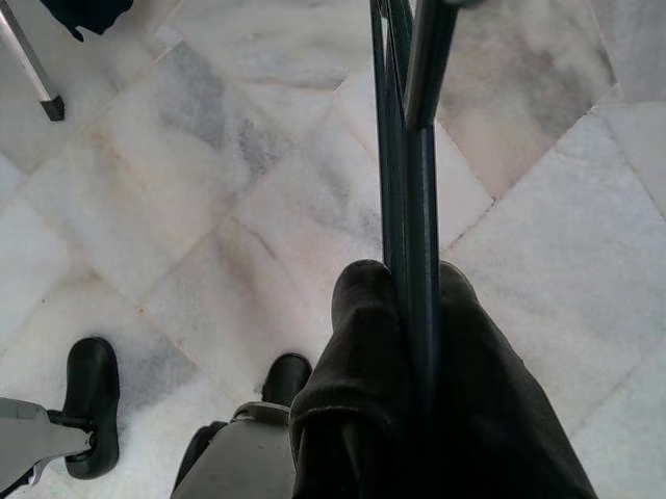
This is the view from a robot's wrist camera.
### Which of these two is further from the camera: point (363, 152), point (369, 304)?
Point (363, 152).

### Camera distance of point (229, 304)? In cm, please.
64.5 cm.

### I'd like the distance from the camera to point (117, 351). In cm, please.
About 63.5 cm from the camera.

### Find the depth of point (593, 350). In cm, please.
64.9 cm or so.

